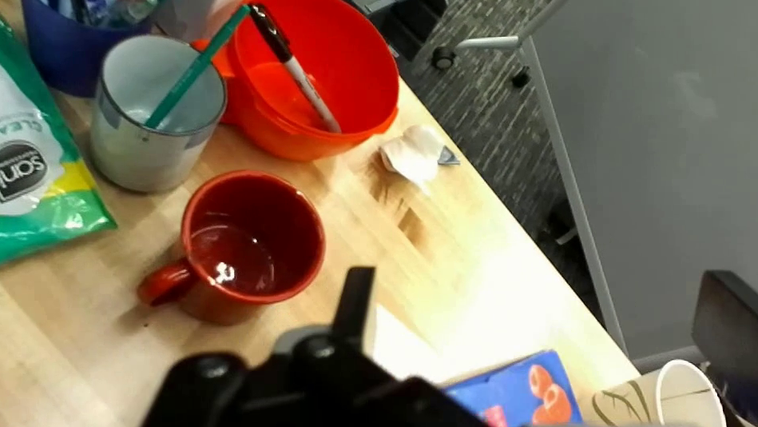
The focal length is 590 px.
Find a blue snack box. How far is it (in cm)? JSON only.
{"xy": [514, 393], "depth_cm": 21.8}
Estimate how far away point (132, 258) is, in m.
0.405
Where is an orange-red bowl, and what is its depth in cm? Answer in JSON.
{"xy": [367, 72], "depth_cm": 51.0}
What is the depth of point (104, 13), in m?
0.367
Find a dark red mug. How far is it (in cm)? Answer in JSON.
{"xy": [250, 249], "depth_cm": 44.6}
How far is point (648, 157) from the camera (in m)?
1.681
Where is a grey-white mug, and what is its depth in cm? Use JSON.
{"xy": [148, 144], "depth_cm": 36.1}
